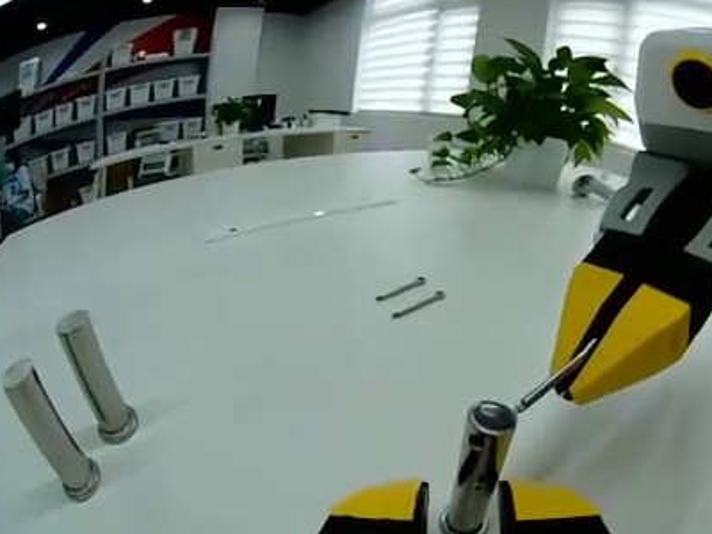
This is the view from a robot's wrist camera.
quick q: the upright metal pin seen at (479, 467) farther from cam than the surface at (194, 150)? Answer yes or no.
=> no
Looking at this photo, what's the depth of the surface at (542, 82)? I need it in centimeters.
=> I'd estimate 71.0 centimeters.
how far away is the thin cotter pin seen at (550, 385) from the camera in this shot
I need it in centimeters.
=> Somewhere near 10.3 centimeters.
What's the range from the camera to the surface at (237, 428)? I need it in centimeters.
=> 16.8 centimeters from the camera.
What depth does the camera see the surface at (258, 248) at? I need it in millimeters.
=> About 391 millimeters from the camera.
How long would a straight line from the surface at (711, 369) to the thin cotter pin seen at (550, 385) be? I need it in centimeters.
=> It comes to 21.6 centimeters.
